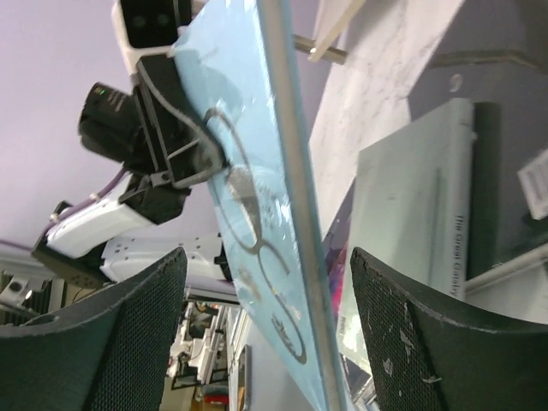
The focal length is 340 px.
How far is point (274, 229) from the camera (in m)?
0.15
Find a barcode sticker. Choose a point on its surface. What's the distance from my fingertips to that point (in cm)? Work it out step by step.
Where the fingertips would meet: pixel (268, 253), depth ≈ 14.9 cm
Barcode sticker: pixel (533, 175), depth ≈ 17.8 cm
Forward = object depth − fingertip depth = 17.8 − 14.9 = 2.9 cm
Right of the fingertips ≈ 14.3 cm
Down from the fingertips ≈ -3.8 cm
Total distance = √(forward² + right² + down²) = √(2.9² + 14.3² + (-3.8)²) = 15.1 cm
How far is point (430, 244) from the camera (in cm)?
23.2
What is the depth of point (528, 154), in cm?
18.4
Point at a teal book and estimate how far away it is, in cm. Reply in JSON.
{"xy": [409, 218], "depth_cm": 26.0}
